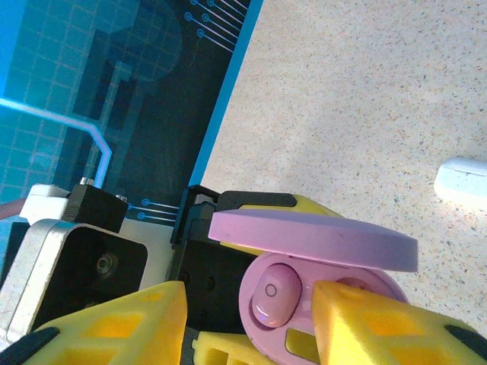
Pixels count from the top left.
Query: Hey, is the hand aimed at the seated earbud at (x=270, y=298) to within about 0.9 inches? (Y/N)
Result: Y
